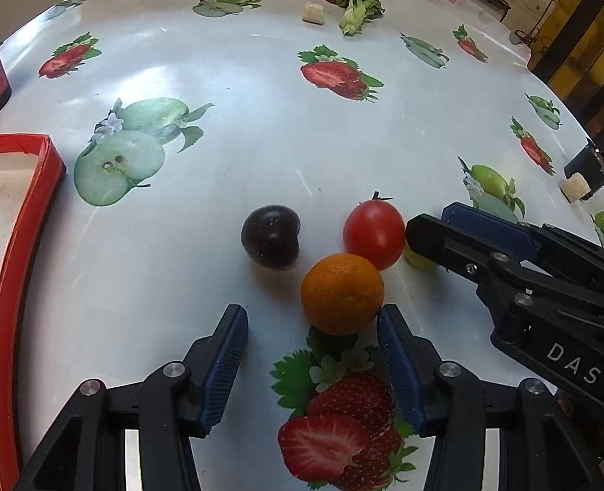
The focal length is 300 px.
Depth-wise, the point at (143, 327) or the point at (433, 82): which comes first? Answer: The point at (143, 327).
Depth-wise, the point at (456, 196) or the point at (98, 282): which comes first? Answer: The point at (98, 282).
Determine the distance from the point at (433, 82) to the point at (321, 376). (in mm) Answer: 310 millimetres.
From this vantage point, how far off is the point at (254, 370), in mm? Answer: 120 millimetres.
